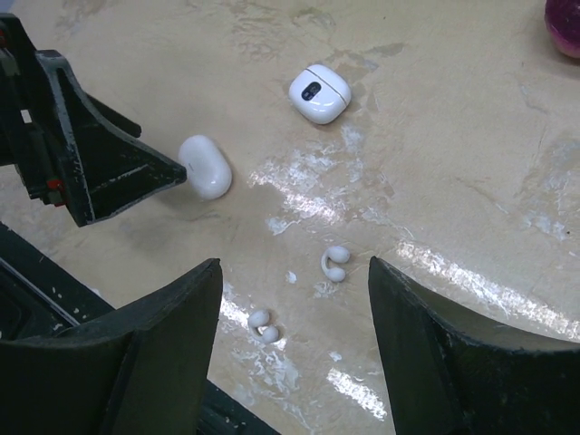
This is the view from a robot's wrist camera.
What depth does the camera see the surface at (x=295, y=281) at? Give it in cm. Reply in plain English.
It's about 29.3 centimeters away.
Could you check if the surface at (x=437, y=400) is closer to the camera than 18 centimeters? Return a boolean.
true
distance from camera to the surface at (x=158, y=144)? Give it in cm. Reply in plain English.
About 37.2 centimeters from the camera.
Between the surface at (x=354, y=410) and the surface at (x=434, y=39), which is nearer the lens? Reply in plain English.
The surface at (x=354, y=410) is nearer the lens.
